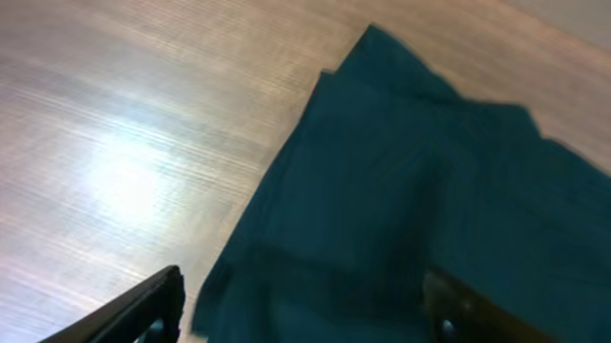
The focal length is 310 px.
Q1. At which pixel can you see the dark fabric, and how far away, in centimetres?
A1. (x=410, y=210), 24.1 cm

